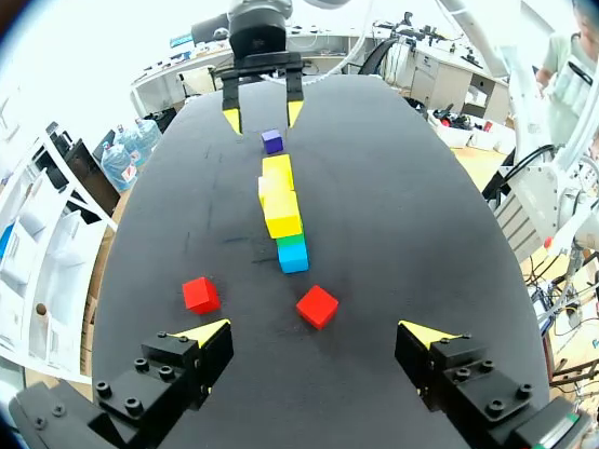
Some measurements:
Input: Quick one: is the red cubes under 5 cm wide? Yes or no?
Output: Yes
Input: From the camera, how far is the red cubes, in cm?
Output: 21.4 cm
